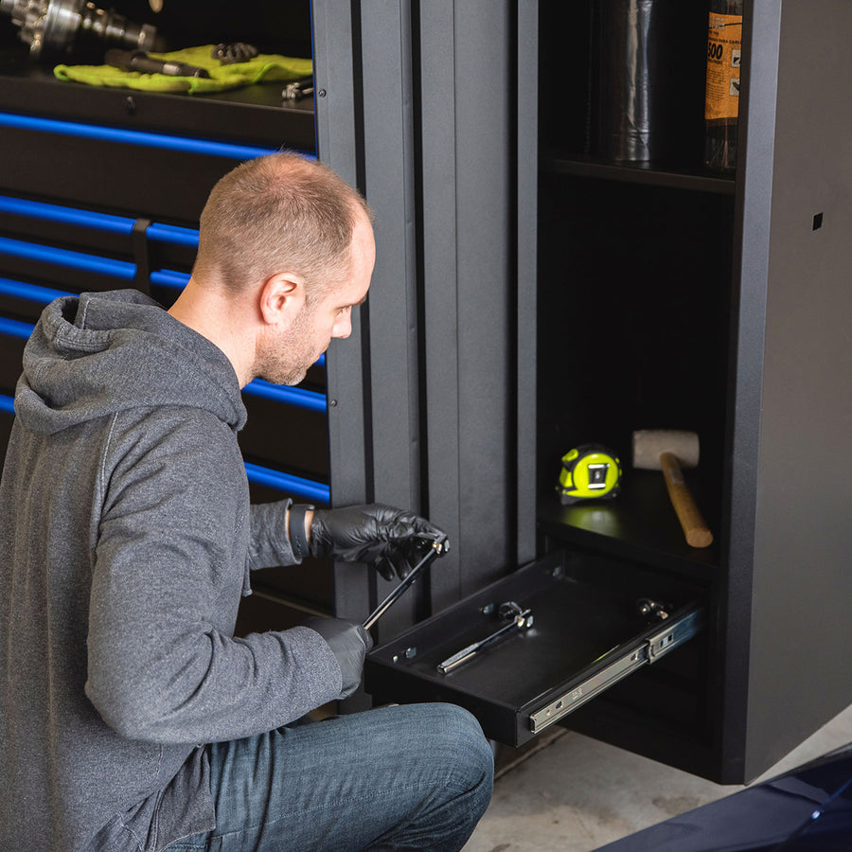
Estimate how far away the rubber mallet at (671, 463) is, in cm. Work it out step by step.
Edge pixels: (675, 430), (692, 547)
Actual span across the view: about 16.8 cm
Apparent span = sqrt((692 - 675)^2 + (547 - 430)^2) = 118 px
Focal length: about 2070 px
Distance from the camera = focal length * actual span / apparent span = 2070 * 16.8 / 118 = 294.7 cm
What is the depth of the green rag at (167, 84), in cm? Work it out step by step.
Edge pixels: (64, 80), (309, 59)
Actual span across the view: about 31.9 cm
Apparent span = sqrt((309 - 64)^2 + (80 - 59)^2) = 246 px
Distance from the camera = focal length * actual span / apparent span = 2070 * 31.9 / 246 = 268.4 cm
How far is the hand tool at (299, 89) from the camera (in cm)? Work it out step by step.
Edge pixels: (281, 95), (314, 86)
Actual span across the view: about 4.2 cm
Apparent span = sqrt((314 - 281)^2 + (95 - 86)^2) = 34 px
Distance from the camera = focal length * actual span / apparent span = 2070 * 4.2 / 34 = 255.7 cm
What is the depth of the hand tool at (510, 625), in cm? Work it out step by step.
Edge pixels: (437, 666), (532, 613)
Actual span across the view: about 13.8 cm
Apparent span = sqrt((532 - 437)^2 + (666 - 613)^2) = 109 px
Distance from the camera = focal length * actual span / apparent span = 2070 * 13.8 / 109 = 262.1 cm
